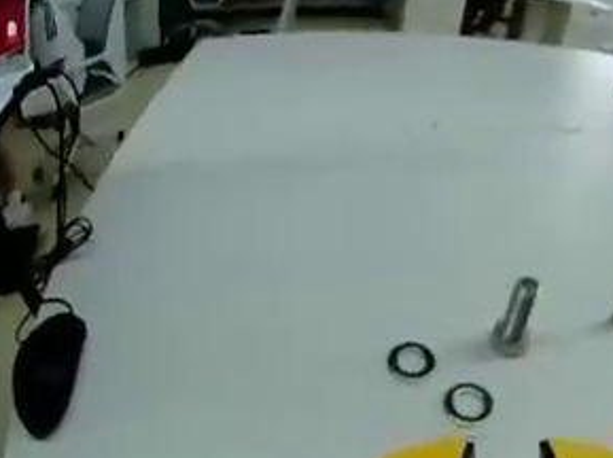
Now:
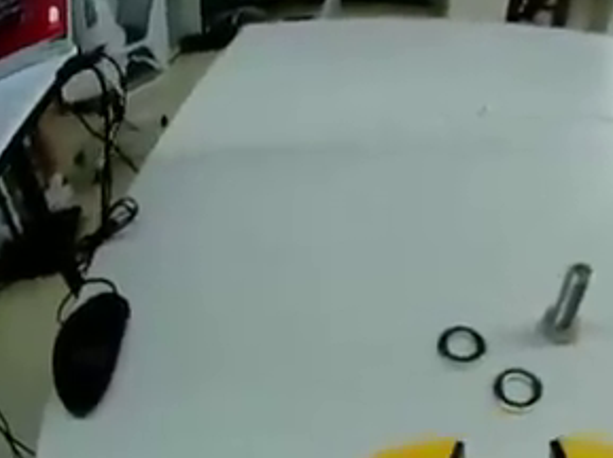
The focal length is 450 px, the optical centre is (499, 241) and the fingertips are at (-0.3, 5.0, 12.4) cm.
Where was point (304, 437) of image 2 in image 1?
[263, 455]
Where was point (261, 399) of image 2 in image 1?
[219, 417]
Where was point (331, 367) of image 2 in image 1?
[285, 385]
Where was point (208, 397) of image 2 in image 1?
[167, 416]
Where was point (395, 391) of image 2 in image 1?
[348, 407]
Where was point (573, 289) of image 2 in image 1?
[521, 302]
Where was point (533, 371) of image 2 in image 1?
[483, 385]
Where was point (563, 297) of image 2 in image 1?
[511, 311]
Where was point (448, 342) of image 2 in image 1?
[398, 358]
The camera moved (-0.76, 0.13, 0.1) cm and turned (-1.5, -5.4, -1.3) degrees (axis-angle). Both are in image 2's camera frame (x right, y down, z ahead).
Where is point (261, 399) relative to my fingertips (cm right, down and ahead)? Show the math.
Same point in image 1: (219, 417)
Lens distortion: too large to triangulate
Depth by eye ≈ 26.5 cm
Right of the camera ≈ -16.4 cm
Down from the camera ≈ 10.9 cm
From the fingertips = (right, down, depth) - fingertips = (-16.4, 10.9, 26.5) - (-0.3, 5.0, 12.4) = (-16.1, 5.9, 14.1) cm
Would the fingertips close on that exact spot? no
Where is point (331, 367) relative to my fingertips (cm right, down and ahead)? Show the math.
Same point in image 1: (285, 385)
Lens distortion: too large to triangulate
Depth by eye ≈ 29.7 cm
Right of the camera ≈ -12.0 cm
Down from the camera ≈ 9.1 cm
From the fingertips = (right, down, depth) - fingertips = (-12.0, 9.1, 29.7) - (-0.3, 5.0, 12.4) = (-11.7, 4.1, 17.3) cm
Would the fingertips close on that exact spot? no
